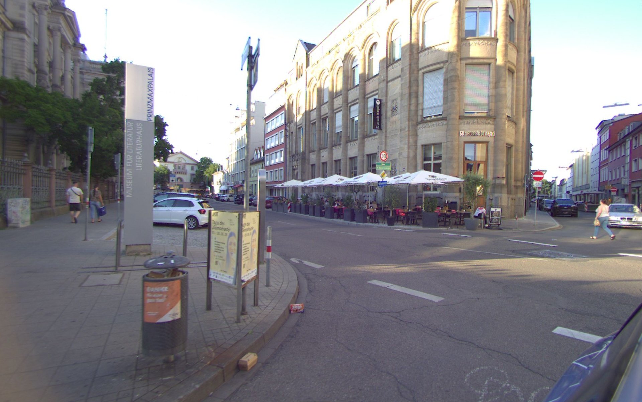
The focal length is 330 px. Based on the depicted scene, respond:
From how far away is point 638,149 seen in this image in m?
41.8

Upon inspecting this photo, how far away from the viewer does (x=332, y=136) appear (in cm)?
3909

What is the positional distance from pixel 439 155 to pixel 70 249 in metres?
24.0

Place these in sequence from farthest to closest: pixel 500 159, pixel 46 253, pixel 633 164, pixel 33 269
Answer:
pixel 633 164 → pixel 500 159 → pixel 46 253 → pixel 33 269

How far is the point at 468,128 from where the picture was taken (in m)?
23.8

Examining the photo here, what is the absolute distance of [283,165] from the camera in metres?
54.1

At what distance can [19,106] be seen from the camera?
84.8 ft

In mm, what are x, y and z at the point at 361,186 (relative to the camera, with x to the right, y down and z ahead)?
(3968, -938, 29079)

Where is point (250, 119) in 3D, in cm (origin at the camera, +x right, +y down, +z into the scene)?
(-82, -93, 413)

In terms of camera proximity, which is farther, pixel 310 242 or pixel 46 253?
pixel 310 242

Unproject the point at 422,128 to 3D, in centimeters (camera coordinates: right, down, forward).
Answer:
(822, -517, 2585)

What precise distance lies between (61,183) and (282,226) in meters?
13.0

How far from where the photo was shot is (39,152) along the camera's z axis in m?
29.8

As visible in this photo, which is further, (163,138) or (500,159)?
(163,138)

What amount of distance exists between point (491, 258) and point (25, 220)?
15552mm

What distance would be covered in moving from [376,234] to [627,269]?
738cm

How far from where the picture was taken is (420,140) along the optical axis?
26.0 m

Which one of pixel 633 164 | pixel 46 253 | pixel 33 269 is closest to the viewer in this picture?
pixel 33 269

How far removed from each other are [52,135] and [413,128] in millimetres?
27693

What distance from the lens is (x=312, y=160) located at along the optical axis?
44.4 metres

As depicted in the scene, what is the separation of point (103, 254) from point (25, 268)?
1.60 metres

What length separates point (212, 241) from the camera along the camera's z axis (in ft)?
14.0

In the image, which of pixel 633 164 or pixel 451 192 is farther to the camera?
pixel 633 164
